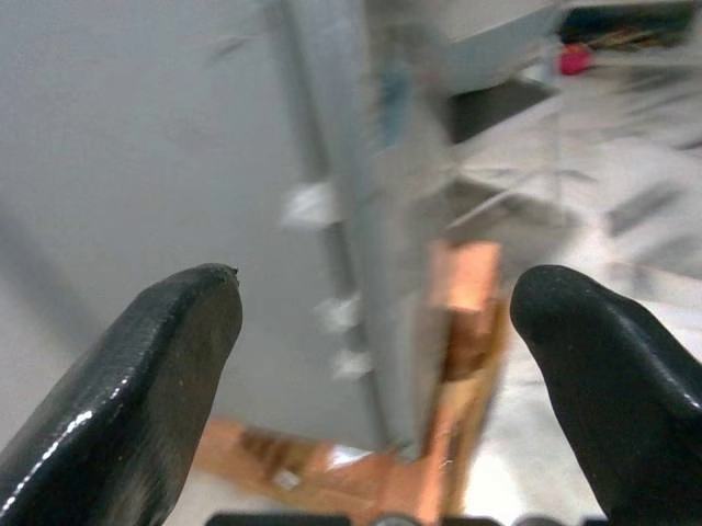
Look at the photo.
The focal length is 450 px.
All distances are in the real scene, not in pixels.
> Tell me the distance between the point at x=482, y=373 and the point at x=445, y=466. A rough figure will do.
22cm
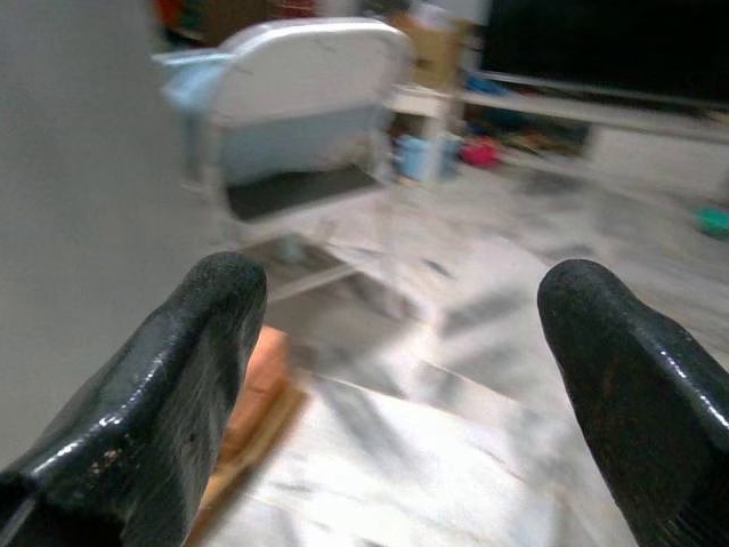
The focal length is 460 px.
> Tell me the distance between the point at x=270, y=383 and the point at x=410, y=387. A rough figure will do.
34cm
